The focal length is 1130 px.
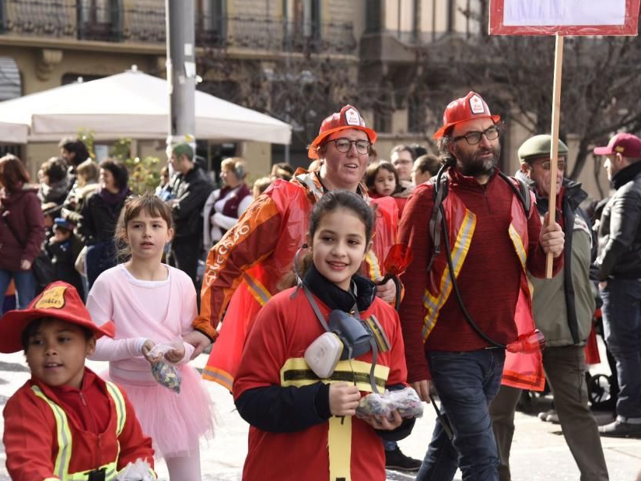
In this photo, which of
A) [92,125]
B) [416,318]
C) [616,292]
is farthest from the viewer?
[92,125]

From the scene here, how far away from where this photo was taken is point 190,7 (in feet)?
36.2

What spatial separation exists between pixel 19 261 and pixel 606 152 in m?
5.41

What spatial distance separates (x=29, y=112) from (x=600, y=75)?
37.1 ft

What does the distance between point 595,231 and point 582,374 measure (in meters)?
3.08

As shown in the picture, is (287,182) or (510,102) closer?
(287,182)

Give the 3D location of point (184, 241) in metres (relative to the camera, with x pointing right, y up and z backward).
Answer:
(-1.34, -0.01, -11.18)

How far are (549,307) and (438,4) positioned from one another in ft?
87.4

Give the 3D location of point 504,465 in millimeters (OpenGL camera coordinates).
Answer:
(947, -1155, -5831)

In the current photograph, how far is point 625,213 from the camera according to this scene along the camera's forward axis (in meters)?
7.27

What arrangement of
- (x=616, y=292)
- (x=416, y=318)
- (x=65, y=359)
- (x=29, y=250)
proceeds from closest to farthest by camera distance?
1. (x=65, y=359)
2. (x=416, y=318)
3. (x=616, y=292)
4. (x=29, y=250)

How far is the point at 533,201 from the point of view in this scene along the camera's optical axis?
15.9 ft

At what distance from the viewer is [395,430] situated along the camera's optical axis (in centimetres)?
343

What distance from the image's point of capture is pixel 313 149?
496cm

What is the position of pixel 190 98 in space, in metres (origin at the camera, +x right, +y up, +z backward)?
(-1.27, 1.39, -11.08)

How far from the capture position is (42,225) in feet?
33.4

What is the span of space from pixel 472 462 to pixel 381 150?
26439 millimetres

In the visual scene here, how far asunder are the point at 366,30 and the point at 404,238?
2757cm

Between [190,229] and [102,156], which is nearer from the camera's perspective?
[190,229]

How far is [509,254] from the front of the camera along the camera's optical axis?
4.66 meters

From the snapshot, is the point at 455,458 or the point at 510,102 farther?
the point at 510,102

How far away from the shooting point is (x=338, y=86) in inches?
1042

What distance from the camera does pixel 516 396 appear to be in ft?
19.2
